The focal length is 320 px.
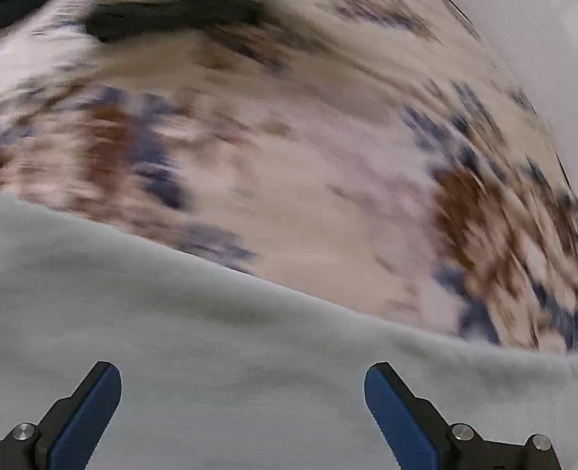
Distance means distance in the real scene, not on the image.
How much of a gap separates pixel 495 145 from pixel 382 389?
411 millimetres

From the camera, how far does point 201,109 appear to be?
295mm

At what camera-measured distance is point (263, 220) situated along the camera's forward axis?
246 mm

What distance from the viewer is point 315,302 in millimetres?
220

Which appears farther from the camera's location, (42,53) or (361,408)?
(42,53)

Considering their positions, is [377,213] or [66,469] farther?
[377,213]

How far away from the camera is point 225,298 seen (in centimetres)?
21.3

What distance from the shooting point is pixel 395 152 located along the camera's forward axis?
309 mm

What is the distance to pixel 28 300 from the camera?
0.177 metres

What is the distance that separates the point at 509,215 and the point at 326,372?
31.6 centimetres

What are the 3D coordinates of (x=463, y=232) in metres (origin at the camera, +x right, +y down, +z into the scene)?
(0.182, -0.008, 0.297)

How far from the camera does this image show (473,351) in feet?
0.711

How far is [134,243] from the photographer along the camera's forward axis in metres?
0.225

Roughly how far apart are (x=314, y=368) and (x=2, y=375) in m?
0.241

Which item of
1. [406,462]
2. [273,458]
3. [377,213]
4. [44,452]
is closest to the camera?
[44,452]

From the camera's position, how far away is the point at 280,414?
173 millimetres

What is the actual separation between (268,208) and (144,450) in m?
0.200

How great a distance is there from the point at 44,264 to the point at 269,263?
0.181 m

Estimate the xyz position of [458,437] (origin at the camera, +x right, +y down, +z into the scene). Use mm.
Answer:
(48, 50, 63)

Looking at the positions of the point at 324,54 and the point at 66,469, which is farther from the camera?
the point at 324,54

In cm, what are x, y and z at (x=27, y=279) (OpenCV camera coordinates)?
(-20.5, 2.9, 18.7)

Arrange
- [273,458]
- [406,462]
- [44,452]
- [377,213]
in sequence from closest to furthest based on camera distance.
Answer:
[44,452] < [406,462] < [273,458] < [377,213]

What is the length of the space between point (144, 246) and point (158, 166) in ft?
0.263
